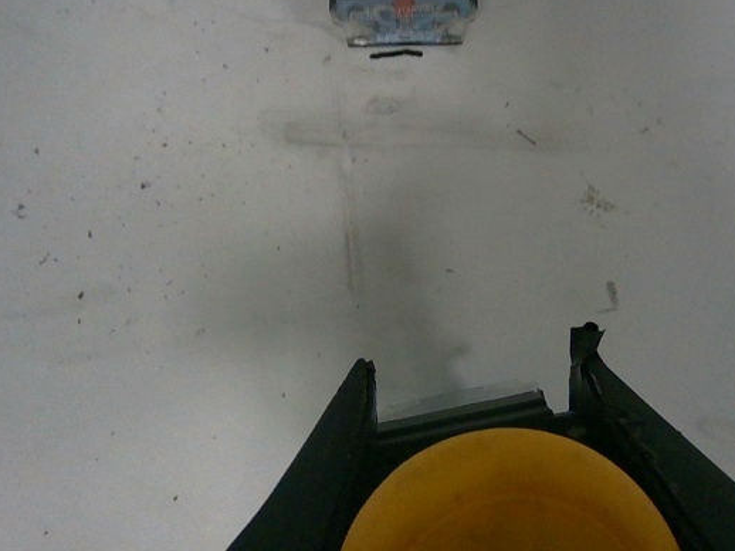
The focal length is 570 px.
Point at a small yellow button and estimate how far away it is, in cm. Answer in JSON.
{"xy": [511, 502], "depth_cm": 6.0}
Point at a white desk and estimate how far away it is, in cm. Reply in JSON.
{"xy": [163, 247], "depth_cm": 15.1}
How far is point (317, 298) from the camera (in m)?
0.148
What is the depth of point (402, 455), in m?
0.088
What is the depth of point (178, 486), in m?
0.142
